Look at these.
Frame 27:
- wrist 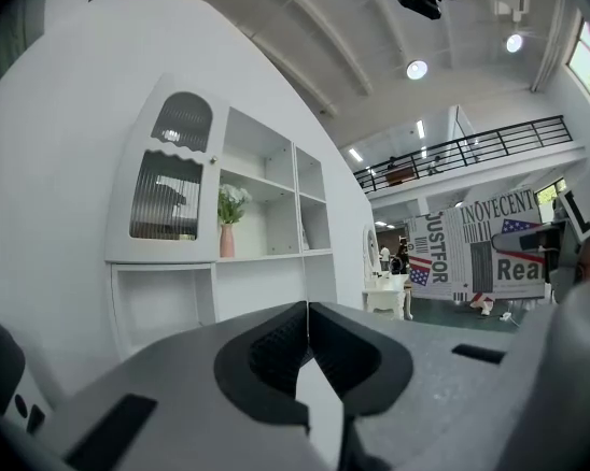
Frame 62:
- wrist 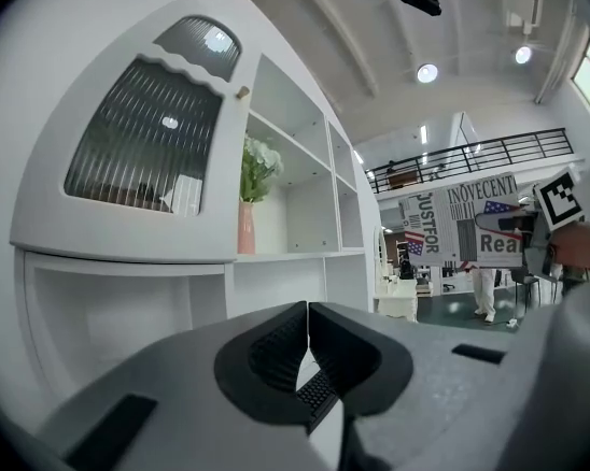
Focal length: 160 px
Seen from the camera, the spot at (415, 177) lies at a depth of 368 cm.
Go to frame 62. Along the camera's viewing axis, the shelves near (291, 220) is 69 cm out.
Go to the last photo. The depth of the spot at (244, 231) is 39 cm.
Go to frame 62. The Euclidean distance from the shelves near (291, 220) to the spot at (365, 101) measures 533 cm.
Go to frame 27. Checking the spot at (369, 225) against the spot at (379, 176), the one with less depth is the spot at (369, 225).
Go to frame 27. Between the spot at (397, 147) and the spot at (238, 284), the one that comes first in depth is the spot at (238, 284).
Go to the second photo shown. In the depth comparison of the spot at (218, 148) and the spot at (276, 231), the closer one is the spot at (218, 148).
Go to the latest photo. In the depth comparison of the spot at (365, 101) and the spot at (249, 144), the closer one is the spot at (249, 144).
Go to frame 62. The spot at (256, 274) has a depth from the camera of 56 cm.
